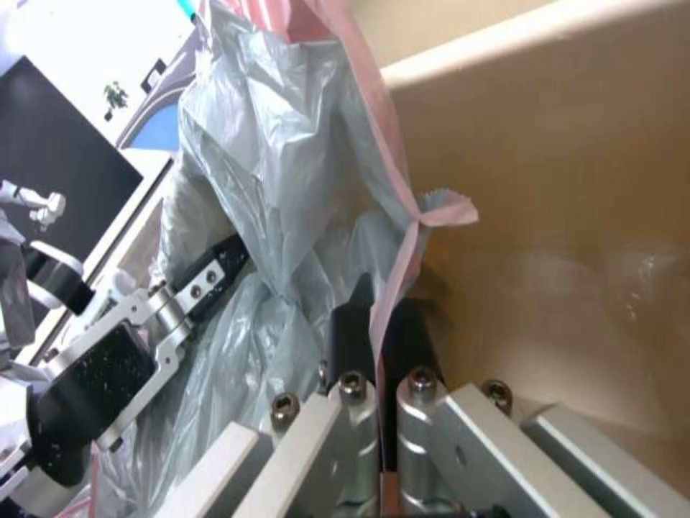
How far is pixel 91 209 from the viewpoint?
212.26 inches

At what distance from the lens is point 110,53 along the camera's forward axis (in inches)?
204.09

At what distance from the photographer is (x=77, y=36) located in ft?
16.44

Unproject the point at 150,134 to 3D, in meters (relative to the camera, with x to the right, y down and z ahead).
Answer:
(-3.083, -1.491, 5.544)

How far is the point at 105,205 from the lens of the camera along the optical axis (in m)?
5.50

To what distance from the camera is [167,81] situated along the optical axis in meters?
5.32

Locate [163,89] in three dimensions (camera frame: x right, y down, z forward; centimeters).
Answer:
(-276.7, -194.3, 532.9)

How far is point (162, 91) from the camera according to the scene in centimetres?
532.6

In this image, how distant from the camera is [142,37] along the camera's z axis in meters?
5.24

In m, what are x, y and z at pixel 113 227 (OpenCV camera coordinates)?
(-3.687, -0.382, 5.554)

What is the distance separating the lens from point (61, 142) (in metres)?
5.19

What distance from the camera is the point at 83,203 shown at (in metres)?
5.33
